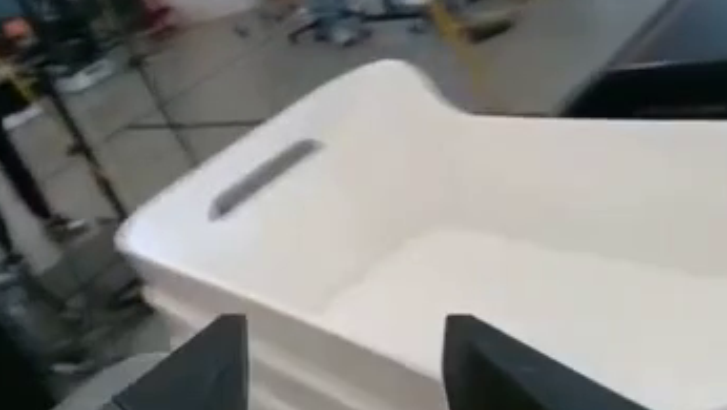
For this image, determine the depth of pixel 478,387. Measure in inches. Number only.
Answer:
3.5
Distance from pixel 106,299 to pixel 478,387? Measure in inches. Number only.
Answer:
105.7
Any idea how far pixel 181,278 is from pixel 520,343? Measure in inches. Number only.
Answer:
4.7
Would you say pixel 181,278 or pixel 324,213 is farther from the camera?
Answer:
pixel 324,213
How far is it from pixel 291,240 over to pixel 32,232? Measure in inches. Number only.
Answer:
130.9
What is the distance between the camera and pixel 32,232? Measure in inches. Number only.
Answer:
124.7
